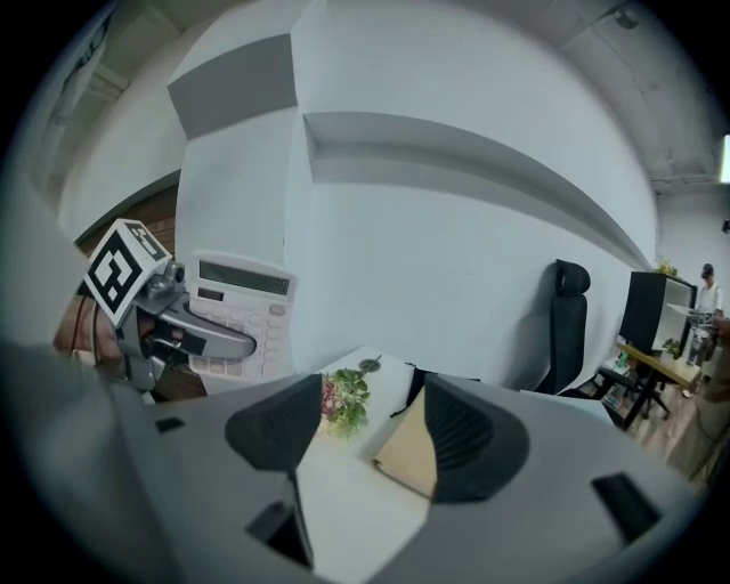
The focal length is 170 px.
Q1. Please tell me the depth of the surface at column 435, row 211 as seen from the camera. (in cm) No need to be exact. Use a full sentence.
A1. The distance from the camera to the surface at column 435, row 211 is 56 centimeters.

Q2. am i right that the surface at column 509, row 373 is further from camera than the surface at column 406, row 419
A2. Yes

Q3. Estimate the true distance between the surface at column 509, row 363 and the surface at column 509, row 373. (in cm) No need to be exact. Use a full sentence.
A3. The Euclidean distance from the surface at column 509, row 363 to the surface at column 509, row 373 measures 9 centimeters.

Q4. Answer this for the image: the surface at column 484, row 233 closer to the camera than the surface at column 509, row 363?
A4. Yes

